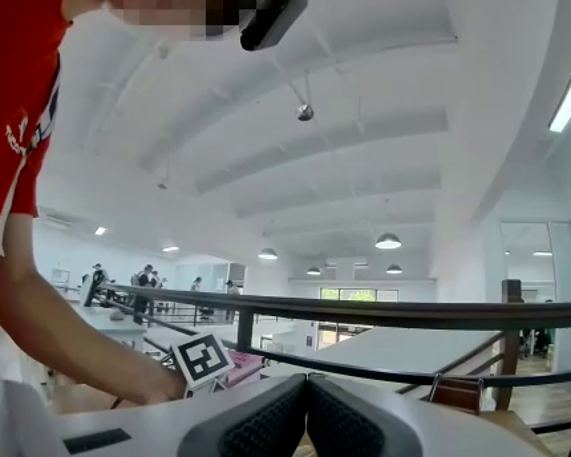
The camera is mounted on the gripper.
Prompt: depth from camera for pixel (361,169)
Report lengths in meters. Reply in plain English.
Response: Close to 3.67 metres.

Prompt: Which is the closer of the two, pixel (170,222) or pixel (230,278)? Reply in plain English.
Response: Pixel (170,222) is closer to the camera.

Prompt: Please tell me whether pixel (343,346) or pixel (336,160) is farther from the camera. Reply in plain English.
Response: Probably pixel (336,160).

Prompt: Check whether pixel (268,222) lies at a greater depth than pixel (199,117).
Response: Yes

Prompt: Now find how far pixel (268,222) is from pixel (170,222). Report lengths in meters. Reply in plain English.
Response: Estimated: 2.47 metres.

